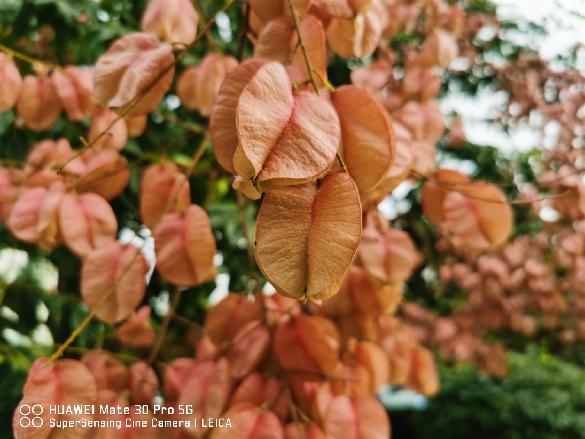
the pink seed pod at pixel [133, 74], width
Answer:
36 mm
